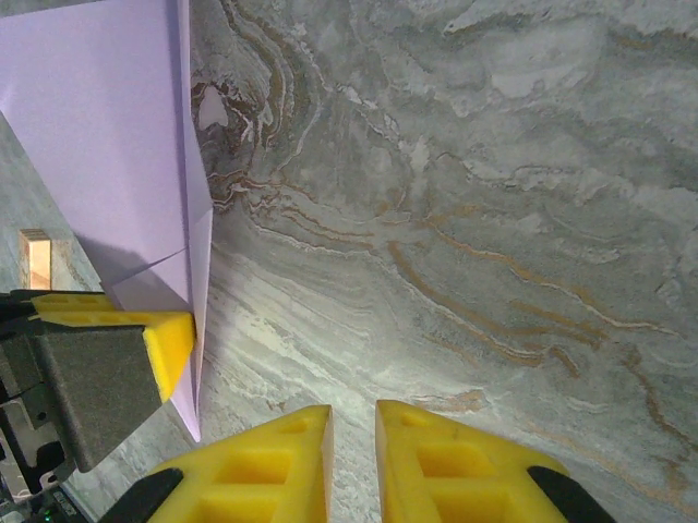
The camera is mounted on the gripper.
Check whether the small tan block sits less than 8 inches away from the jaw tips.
no
